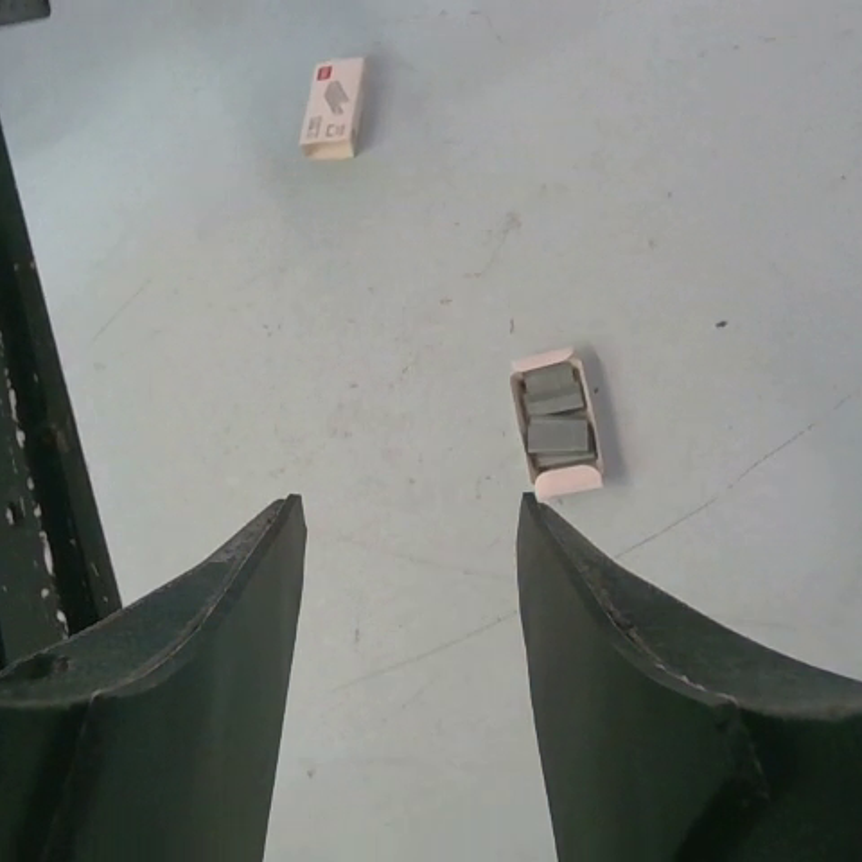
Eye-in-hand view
What advance is still needed to bring the fingertips level with the small white printed cardboard box located at 333,115 (centimeters)? -> Approximately 31.9 centimeters.
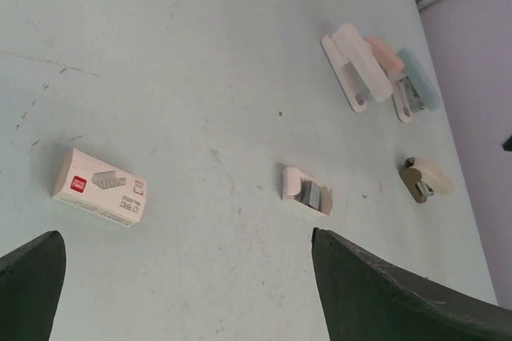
What advance is still needed to bring the fingertips level with the small white printed cardboard box located at 100,188 (centimeters)? -> Approximately 8.6 centimeters.
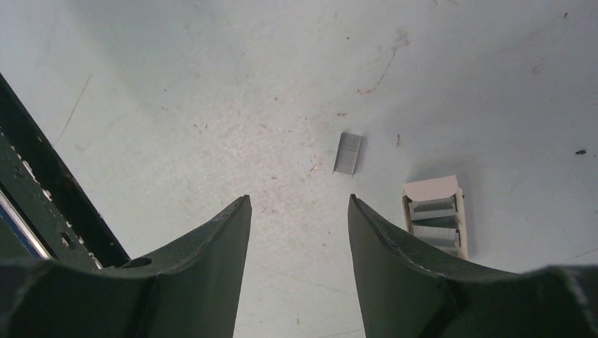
What advance is still needed to bring the fingertips level with the small white printed cardboard box located at 432,197 (centimeters)? -> Approximately 1.3 centimeters.
